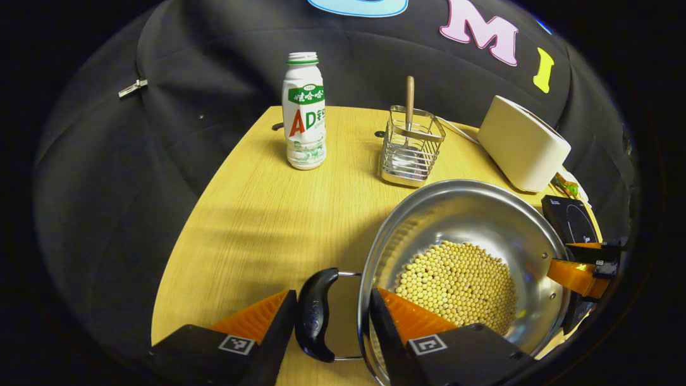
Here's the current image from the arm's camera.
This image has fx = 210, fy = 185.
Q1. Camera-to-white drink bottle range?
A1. 9.6 in.

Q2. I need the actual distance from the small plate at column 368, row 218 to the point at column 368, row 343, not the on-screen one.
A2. Not in the image.

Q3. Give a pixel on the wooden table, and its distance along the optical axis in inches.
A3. column 258, row 222, 9.1 in

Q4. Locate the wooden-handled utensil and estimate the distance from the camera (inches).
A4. column 410, row 97, 11.4 in

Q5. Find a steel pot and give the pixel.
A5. column 467, row 215

